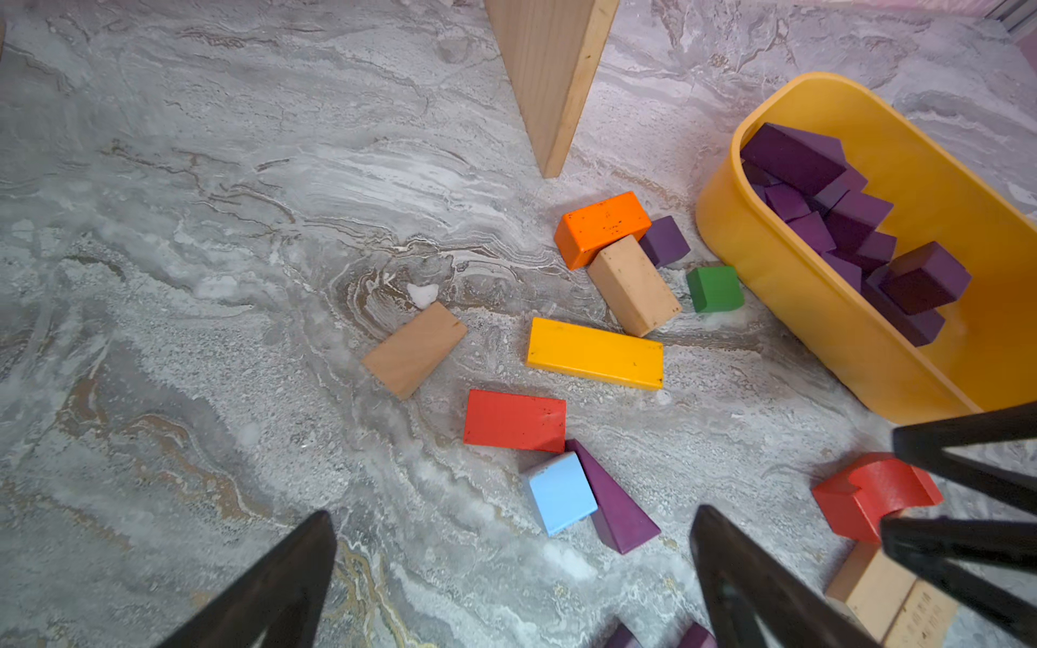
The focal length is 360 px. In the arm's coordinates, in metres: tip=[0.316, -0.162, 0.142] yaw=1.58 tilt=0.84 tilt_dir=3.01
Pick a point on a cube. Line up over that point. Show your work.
Cube: pixel (665, 241)
Going straight down, the gripper lands at: (480, 489)
Error right in the image ≈ 0.132 m
Error up in the image ≈ 0.160 m
Image right, in the arm's axes = (cos(yaw), sin(yaw)) = (cos(1.58), sin(1.58)) = (-0.009, 1.000)
Image up, in the arm's axes = (-sin(yaw), cos(yaw)) = (-1.000, -0.009)
Move = error right × image right + error up × image up = 0.132 × (-0.009, 1.000) + 0.160 × (-1.000, -0.009) = (-0.161, 0.131) m
Target = tip + move = (0.316, -0.162) + (-0.161, 0.131) = (0.155, -0.031) m
Length of the move = √((-0.161)² + 0.131²) = 0.208 m
Lined up to begin with (within 0.02 m)? 0.208 ≥ 0.02, so no
